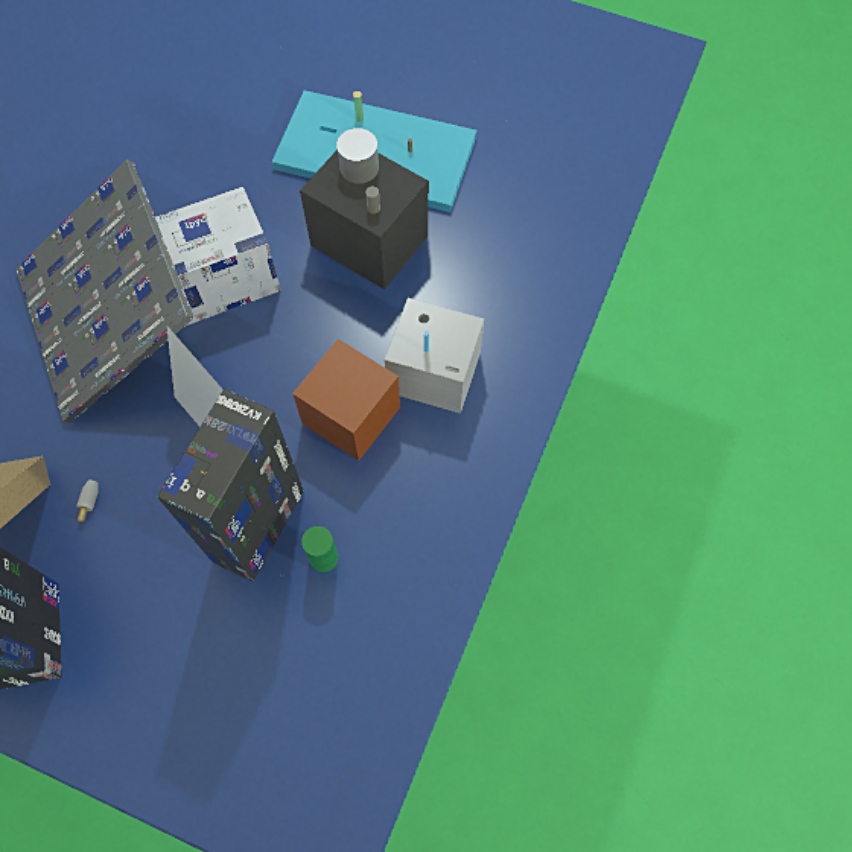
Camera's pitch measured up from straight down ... 23 deg
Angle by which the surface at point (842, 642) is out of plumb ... 90 deg
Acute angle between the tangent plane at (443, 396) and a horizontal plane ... 90 deg
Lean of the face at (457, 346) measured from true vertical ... 90 deg
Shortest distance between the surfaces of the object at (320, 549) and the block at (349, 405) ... 7.3 centimeters
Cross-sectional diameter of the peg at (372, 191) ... 1.1 centimeters
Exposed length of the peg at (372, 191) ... 2.1 centimeters
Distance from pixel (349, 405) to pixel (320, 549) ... 11.3 centimeters
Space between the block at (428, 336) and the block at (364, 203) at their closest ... 4.9 centimeters
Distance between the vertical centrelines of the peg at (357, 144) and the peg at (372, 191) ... 4.3 centimeters
